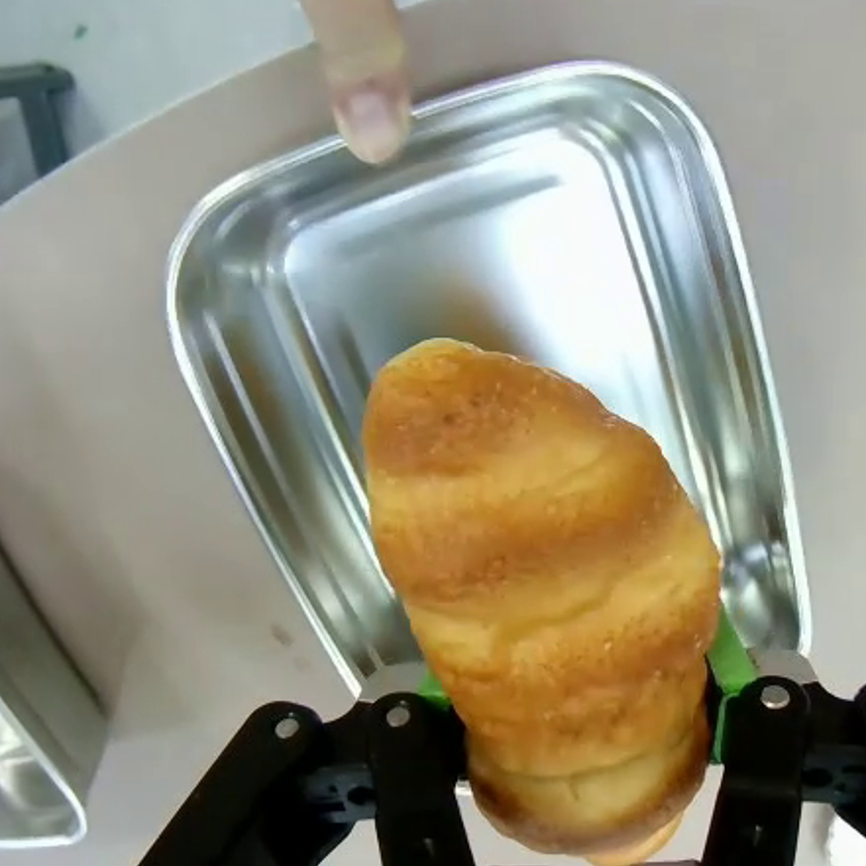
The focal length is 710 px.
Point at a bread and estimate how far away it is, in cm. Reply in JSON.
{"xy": [548, 592], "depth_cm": 9.7}
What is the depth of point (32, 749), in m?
0.183
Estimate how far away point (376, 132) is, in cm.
12.7
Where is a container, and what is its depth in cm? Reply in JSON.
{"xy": [497, 240], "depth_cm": 19.6}
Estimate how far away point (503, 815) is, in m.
0.108
